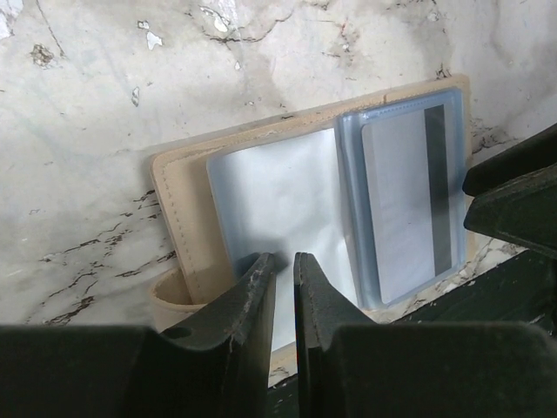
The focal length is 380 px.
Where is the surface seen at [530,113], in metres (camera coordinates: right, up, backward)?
(0.154, 0.058, -0.219)

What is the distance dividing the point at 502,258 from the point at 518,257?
0.066 feet

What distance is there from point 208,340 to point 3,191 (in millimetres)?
85

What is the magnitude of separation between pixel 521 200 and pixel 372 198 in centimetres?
5.8

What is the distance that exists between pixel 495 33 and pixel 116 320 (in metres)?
0.222

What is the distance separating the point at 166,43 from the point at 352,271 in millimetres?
119

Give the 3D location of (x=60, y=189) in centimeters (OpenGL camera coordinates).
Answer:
(-6.6, 0.6, -11.9)

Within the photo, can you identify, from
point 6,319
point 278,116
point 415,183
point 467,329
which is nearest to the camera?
point 467,329

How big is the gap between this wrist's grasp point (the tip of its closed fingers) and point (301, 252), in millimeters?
10

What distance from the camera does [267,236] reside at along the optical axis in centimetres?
14.6

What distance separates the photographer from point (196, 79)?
5.09 inches

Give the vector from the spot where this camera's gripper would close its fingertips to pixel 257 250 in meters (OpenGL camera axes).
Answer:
(-0.012, 0.005, 0.003)

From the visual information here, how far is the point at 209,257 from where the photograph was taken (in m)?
0.141

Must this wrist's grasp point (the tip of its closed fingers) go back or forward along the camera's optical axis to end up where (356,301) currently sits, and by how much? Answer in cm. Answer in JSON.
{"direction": "forward", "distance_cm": 3.0}

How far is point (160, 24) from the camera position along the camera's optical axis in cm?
12.1

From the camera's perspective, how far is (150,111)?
12.5 cm

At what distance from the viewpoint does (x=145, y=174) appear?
12.9 cm

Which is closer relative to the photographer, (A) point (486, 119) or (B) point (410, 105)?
(B) point (410, 105)

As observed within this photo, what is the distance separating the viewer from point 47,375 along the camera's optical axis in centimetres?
3.3

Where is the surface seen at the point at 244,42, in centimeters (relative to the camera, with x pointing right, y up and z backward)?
(-1.2, 5.8, -13.4)

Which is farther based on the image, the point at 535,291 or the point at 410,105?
the point at 535,291

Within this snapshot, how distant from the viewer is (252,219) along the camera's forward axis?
14.1cm

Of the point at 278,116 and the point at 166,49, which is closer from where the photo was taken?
the point at 166,49

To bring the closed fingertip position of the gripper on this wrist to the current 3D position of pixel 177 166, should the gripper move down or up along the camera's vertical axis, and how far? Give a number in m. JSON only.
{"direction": "up", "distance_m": 0.035}

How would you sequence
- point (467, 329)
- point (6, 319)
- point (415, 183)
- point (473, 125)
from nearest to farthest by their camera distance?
point (467, 329) → point (6, 319) → point (415, 183) → point (473, 125)

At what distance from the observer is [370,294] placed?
17.7cm

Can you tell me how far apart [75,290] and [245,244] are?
0.190ft
